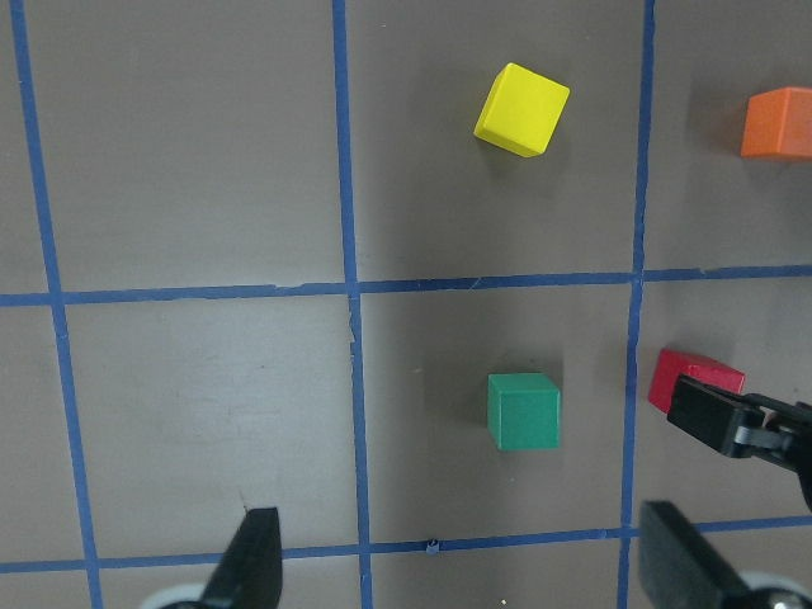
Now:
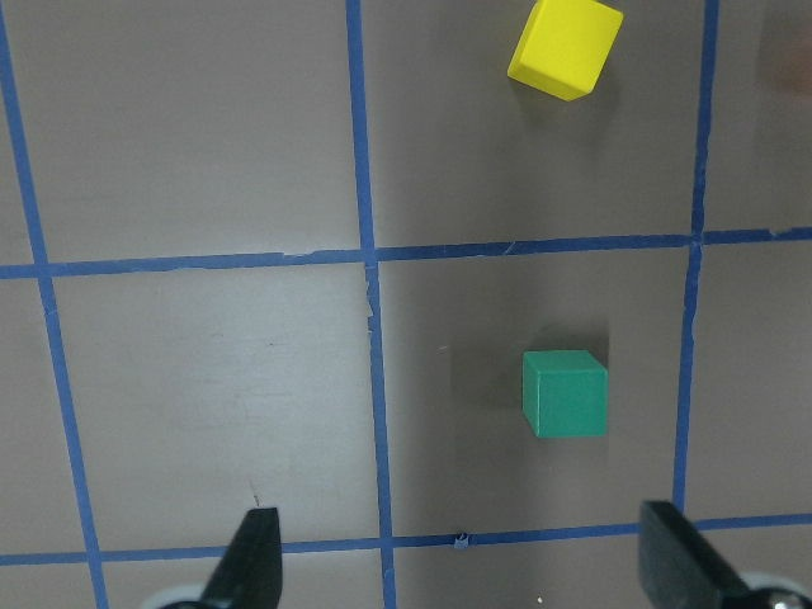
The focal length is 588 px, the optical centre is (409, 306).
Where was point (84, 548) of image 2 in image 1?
[83, 556]
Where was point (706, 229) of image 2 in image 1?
[646, 267]
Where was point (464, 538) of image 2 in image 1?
[435, 544]
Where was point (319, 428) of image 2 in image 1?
[304, 443]
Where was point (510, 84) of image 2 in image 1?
[476, 142]
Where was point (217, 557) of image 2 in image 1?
[210, 562]
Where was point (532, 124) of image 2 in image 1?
[495, 177]
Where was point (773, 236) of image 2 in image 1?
[703, 275]
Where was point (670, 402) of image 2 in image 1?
[617, 420]
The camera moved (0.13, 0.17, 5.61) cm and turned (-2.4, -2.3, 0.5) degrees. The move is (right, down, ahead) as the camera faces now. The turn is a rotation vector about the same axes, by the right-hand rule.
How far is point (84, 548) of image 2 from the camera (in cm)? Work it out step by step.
Match in image 1: (83, 556)
Lens distortion: small
With the camera's turn undone = (83, 556) rotated by (2.4, 2.3, -0.5) degrees = (120, 525)
Parallax in x = 120 - 84 = 36 px
Pixels from centre = 120 - 409 = -289 px
Depth = (focal length × move right - pixels from centre × move ahead) / parallax = (588 × 0.13 - (-289) × 5.61) / 36 = (76.44 - (-1621.29)) / 36 = 1697.73 / 36 = 47.2 cm
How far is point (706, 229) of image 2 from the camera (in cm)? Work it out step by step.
Match in image 1: (646, 267)
Lens distortion: small
With the camera's turn undone = (646, 267) rotated by (2.4, 2.3, -0.5) degrees = (674, 239)
Parallax in x = 674 - 706 = -32 px
Pixels from centre = 674 - 409 = 265 px
Depth = (focal length × move right - pixels from centre × move ahead) / parallax = (588 × 0.13 - 265 × 5.61) / (-32) = (76.44 - 1486.65) / (-32) = -1410.21 / (-32) = 44.1 cm
